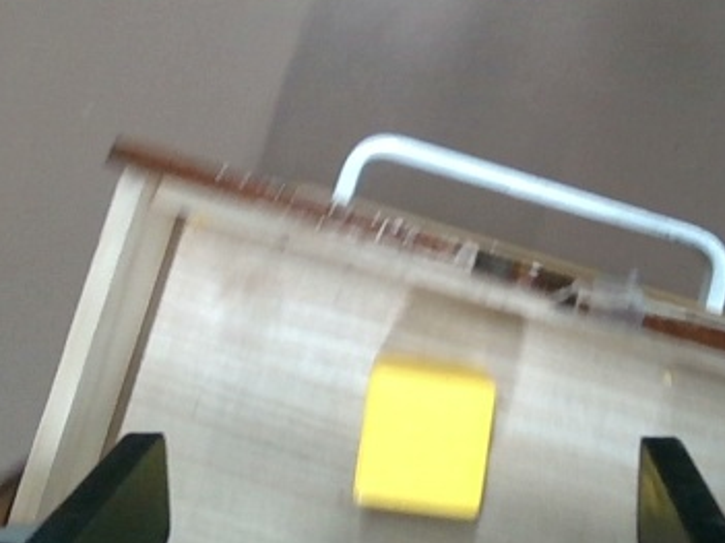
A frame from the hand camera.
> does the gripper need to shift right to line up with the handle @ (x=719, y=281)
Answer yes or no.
Yes
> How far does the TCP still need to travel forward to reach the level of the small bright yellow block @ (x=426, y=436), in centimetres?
15.1cm
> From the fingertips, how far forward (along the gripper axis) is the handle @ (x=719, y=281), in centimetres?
18.9cm
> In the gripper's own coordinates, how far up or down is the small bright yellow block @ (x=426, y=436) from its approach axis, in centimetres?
5.5cm down
